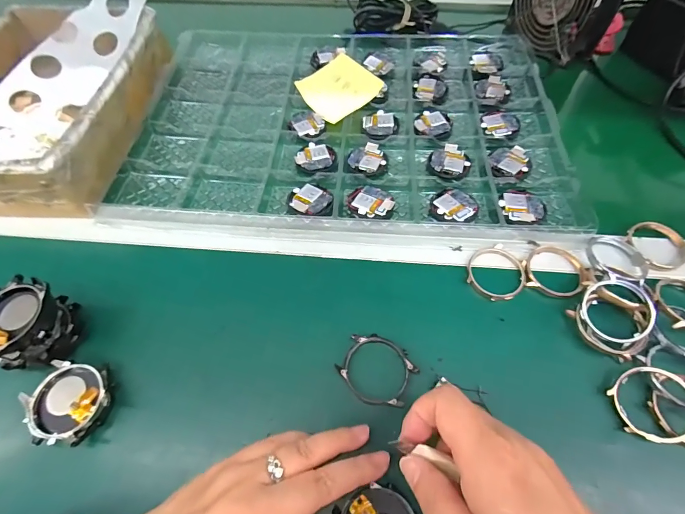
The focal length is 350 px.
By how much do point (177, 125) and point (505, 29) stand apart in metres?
0.47

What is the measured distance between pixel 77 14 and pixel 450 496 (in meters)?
0.58

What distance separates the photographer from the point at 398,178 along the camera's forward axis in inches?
13.97

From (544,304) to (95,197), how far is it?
1.335ft

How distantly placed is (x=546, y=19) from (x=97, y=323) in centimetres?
59.7

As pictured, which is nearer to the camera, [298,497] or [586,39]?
[298,497]

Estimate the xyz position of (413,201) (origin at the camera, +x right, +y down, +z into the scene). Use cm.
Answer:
(6.7, -5.3, 33.1)

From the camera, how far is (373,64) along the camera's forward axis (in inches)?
17.60

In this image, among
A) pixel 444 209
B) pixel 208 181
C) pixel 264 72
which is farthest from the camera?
pixel 264 72

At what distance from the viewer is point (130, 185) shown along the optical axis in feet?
1.12

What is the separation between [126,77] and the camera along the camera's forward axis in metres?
0.36

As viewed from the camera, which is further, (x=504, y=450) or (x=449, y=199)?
(x=449, y=199)

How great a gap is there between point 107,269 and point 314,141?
0.23 meters

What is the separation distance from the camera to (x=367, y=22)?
0.49 metres

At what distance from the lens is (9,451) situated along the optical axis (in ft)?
1.37

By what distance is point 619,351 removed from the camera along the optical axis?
25.1 centimetres

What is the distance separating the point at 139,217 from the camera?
1.063 ft

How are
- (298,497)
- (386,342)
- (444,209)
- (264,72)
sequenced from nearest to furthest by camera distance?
1. (298,497)
2. (386,342)
3. (444,209)
4. (264,72)

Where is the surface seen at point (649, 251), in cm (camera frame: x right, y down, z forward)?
(26.6, -0.5, 30.5)

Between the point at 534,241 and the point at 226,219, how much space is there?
27.5cm

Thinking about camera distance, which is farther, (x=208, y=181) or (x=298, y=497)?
(x=208, y=181)

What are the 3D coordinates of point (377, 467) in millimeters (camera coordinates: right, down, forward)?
(21, 125, 209)

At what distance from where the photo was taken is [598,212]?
0.64m
